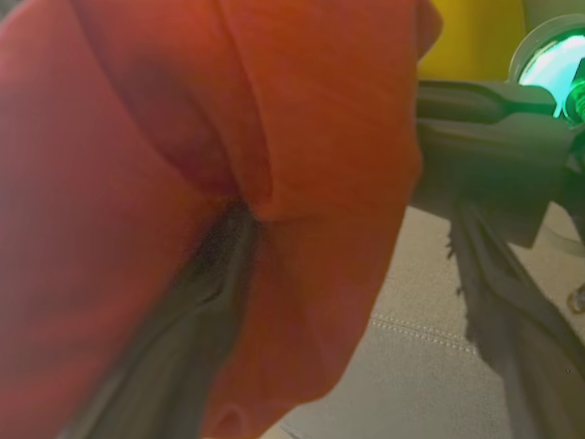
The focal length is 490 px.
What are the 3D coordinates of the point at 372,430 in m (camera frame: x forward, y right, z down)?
(0.570, 0.090, 0.233)

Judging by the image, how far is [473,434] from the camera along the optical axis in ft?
1.49

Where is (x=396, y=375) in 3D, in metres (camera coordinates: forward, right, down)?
(0.506, 0.104, 0.155)

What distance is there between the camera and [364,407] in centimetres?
56.3

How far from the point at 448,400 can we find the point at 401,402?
6.0 cm

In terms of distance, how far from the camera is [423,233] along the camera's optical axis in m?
0.57

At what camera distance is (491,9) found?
123.1cm

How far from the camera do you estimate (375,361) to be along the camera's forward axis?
52.3 cm

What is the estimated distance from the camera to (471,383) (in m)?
0.44

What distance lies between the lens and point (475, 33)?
4.066ft

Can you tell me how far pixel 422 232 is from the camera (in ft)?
1.90

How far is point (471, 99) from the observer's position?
10.5 centimetres

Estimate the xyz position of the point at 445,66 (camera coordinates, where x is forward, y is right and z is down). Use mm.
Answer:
(1286, 416, -419)
